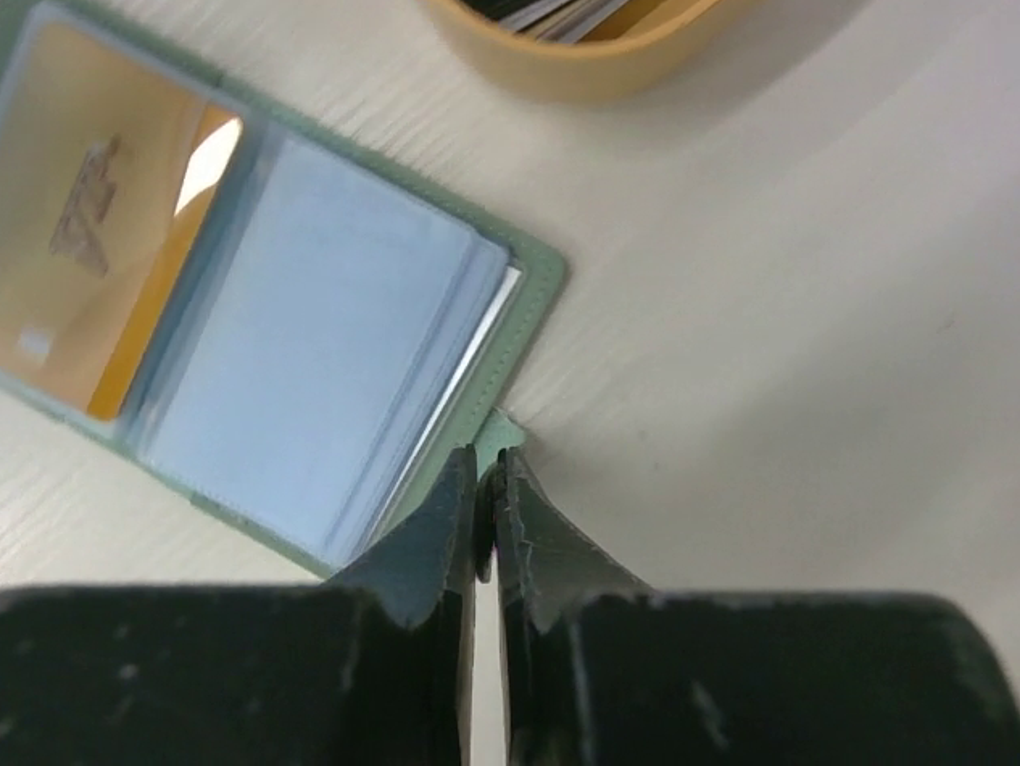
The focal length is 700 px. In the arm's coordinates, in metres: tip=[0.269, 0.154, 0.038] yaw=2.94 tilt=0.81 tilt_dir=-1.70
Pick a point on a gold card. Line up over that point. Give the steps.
Gold card: pixel (107, 145)
Where the gripper would land: (497, 437)
Gap right in the picture ≈ -0.096 m
Gap up in the picture ≈ 0.072 m
Picture right, in the arm's axes = (cos(yaw), sin(yaw)) = (cos(2.94), sin(2.94)) = (-0.980, 0.200)
Picture up, in the arm's axes = (-sin(yaw), cos(yaw)) = (-0.200, -0.980)
Move = gap right · picture right + gap up · picture up = -0.096 · (-0.980, 0.200) + 0.072 · (-0.200, -0.980) = (0.080, -0.090) m
Target = tip + move = (0.269, 0.154) + (0.080, -0.090) = (0.349, 0.064) m
Length of the move = √(0.080² + (-0.090)²) = 0.120 m
Lined up already (within 0.02 m)? 0.120 ≥ 0.02, so no
